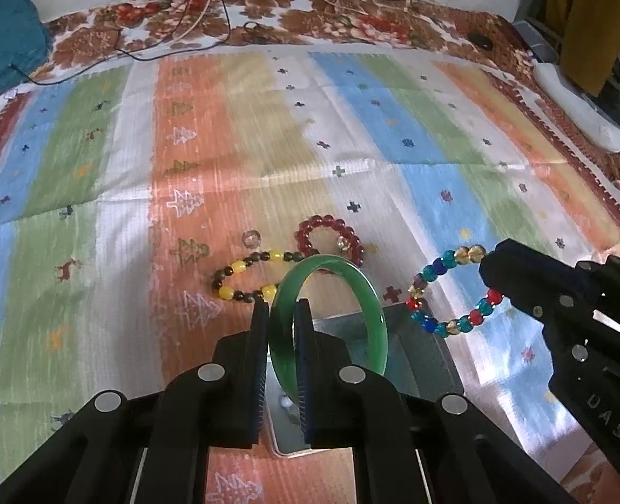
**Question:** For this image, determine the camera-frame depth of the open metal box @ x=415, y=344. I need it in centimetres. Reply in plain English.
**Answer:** Relative to the camera, the open metal box @ x=415, y=344 sits at a depth of 26.8 centimetres.

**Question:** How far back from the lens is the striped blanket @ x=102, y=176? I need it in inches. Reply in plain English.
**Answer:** Looking through the camera, the striped blanket @ x=102, y=176 is about 14.1 inches away.

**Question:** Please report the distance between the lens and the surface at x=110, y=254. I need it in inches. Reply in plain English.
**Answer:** The distance from the camera to the surface at x=110, y=254 is 11.9 inches.

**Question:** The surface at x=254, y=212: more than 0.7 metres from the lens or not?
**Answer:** Nope

